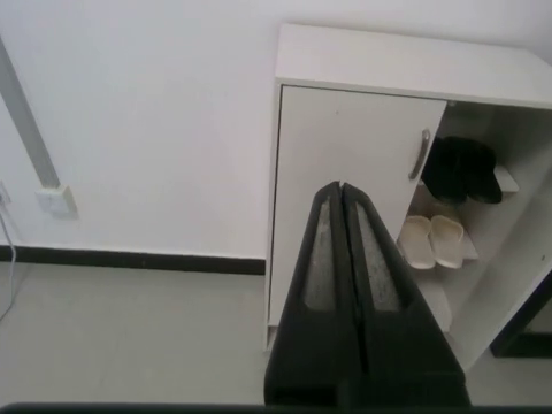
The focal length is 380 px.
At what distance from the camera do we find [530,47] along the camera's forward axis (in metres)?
0.644

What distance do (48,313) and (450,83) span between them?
1.002 meters

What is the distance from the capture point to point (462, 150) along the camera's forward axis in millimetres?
651

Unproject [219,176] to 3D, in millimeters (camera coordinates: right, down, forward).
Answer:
(-125, -67, 849)

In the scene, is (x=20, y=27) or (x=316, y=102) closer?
(x=316, y=102)

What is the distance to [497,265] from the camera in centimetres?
67.2

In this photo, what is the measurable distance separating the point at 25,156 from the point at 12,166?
5.1 cm

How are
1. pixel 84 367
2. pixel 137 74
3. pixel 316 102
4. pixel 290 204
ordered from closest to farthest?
pixel 316 102, pixel 290 204, pixel 137 74, pixel 84 367

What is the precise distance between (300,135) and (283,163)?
0.166ft

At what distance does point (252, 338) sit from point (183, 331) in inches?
6.56

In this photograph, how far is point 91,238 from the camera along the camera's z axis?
993 mm

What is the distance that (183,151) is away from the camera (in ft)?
2.660

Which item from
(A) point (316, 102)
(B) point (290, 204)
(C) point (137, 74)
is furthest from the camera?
(C) point (137, 74)

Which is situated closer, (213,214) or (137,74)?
(137,74)

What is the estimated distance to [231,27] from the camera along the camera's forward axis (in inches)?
25.67

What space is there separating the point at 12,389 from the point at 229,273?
513 mm

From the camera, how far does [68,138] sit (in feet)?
2.641

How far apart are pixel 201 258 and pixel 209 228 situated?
0.103 metres

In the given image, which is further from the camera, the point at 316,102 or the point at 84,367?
the point at 84,367

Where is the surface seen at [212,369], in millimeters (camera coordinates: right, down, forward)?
(-144, 370, 867)

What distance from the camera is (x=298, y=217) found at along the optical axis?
0.589 m

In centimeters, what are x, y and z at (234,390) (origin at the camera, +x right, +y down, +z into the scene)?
(-9.2, 40.4, 83.5)

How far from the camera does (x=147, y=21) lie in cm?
65.4
